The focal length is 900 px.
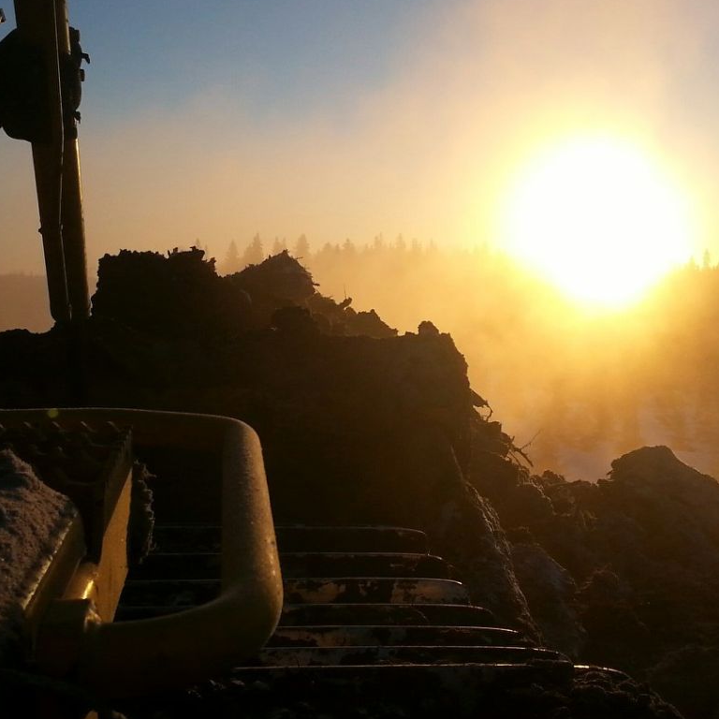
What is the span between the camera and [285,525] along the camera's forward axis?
332cm

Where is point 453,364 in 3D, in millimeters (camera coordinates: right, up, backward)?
(433, -23, -4174)

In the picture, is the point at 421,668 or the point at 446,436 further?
the point at 446,436

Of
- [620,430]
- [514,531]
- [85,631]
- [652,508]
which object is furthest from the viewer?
[620,430]

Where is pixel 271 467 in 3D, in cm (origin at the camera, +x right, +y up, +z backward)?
(-39, -47, -393)

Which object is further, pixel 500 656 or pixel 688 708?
pixel 688 708

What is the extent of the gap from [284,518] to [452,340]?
1177 millimetres

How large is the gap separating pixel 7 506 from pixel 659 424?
4708 cm

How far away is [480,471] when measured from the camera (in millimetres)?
6501

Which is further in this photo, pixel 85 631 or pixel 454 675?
pixel 454 675

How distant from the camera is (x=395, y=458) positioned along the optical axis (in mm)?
3999

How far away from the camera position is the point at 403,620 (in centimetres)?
243

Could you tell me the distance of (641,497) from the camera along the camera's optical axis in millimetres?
7105

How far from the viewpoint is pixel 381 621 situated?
242 centimetres

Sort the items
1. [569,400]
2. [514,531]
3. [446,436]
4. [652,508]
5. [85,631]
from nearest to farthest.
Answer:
[85,631] → [446,436] → [514,531] → [652,508] → [569,400]

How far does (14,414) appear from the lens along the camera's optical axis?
2250mm

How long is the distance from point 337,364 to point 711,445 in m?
38.2

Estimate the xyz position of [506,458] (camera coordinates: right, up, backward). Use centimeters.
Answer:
(112, -75, -694)

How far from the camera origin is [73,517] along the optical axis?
139 cm

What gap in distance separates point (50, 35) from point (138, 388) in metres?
1.58

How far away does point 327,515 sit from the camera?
3.86 metres

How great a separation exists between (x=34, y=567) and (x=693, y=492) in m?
6.71

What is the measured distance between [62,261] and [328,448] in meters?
1.41
